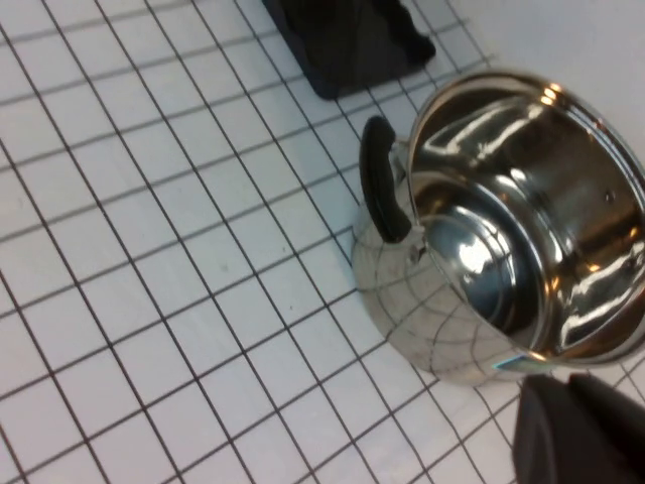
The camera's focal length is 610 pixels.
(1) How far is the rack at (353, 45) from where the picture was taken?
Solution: 22.4 in from the camera.
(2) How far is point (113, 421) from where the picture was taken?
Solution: 15.6 in from the camera.
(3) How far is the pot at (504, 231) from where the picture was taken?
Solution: 20.4 in from the camera.
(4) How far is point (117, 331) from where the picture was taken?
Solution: 16.4 in from the camera.
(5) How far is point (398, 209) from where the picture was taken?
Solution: 13.8 in from the camera.
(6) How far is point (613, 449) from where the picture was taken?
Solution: 3.5 in from the camera.
